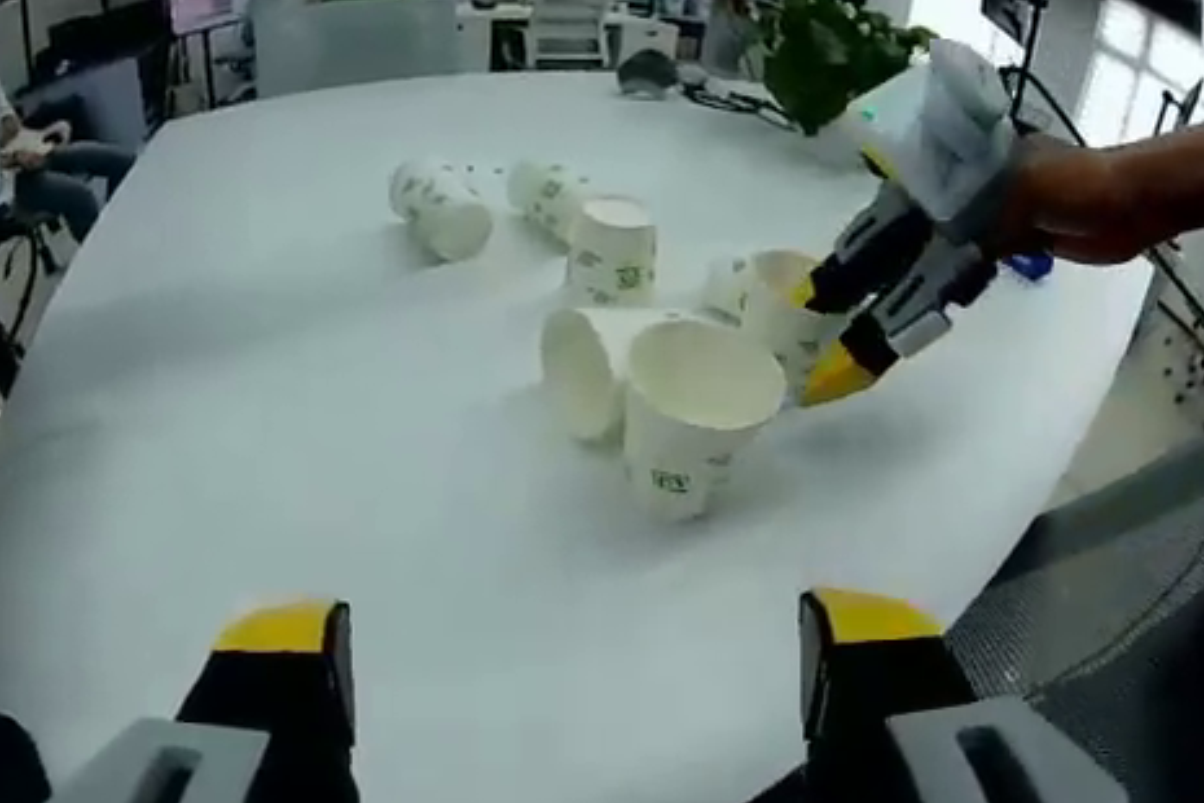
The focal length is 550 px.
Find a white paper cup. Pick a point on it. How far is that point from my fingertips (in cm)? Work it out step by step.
Where the fingertips would meet: at (558, 561), depth ≈ 12.4 cm
White paper cup: at (583, 343), depth ≈ 28.8 cm
Forward = object depth - fingertip depth = 28.8 - 12.4 = 16.4 cm
Right of the fingertips ≈ 1.0 cm
Down from the fingertips ≈ -5.4 cm
Distance = sqrt(forward^2 + right^2 + down^2) = sqrt(16.4^2 + 1.0^2 + (-5.4)^2) = 17.3 cm
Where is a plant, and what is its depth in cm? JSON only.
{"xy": [829, 50], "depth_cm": 64.4}
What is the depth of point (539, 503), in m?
0.275
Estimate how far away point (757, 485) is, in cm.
29.4
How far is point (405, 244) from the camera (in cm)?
46.3
